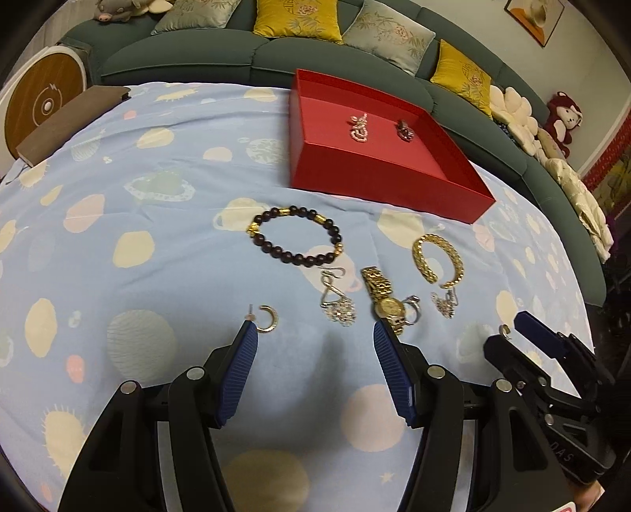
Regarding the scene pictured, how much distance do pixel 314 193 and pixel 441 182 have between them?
0.412ft

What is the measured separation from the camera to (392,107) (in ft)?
1.143

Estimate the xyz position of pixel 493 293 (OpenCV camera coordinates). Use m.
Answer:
(0.198, 0.032, 0.222)

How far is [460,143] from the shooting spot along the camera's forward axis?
0.825m

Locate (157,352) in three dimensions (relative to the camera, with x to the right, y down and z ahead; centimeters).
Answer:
(-9.4, 5.2, 11.5)

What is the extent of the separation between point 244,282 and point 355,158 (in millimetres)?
128

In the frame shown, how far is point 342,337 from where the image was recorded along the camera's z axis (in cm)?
15.5

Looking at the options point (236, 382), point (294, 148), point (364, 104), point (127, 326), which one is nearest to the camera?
point (236, 382)

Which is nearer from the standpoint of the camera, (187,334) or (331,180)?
(187,334)

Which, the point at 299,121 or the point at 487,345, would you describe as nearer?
the point at 487,345

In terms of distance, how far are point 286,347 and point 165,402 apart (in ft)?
0.283

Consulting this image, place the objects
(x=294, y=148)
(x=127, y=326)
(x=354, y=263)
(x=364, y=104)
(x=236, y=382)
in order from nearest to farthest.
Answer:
(x=236, y=382)
(x=127, y=326)
(x=354, y=263)
(x=294, y=148)
(x=364, y=104)

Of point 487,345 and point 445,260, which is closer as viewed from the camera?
point 487,345

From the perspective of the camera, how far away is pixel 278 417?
119mm

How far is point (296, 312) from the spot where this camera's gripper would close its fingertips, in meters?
0.028

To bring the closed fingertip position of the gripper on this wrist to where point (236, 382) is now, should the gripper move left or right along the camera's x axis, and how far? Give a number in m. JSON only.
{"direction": "left", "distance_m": 0.031}

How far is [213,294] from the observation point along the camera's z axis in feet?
0.474

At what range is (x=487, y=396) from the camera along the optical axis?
0.063m

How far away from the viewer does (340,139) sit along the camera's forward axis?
0.921 feet

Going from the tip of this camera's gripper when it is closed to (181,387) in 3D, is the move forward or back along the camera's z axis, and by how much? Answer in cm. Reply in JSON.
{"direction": "back", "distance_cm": 6.5}

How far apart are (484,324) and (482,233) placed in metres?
0.141

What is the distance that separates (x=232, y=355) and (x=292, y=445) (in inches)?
2.95

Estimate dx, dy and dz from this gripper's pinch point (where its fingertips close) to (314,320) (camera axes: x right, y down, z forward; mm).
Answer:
(-2, 1, 25)

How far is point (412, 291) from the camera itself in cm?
19.0

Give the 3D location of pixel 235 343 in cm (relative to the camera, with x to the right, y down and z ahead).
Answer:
(-3.4, 3.3, 9.5)

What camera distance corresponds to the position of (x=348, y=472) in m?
0.109

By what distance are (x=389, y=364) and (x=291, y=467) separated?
0.087 m
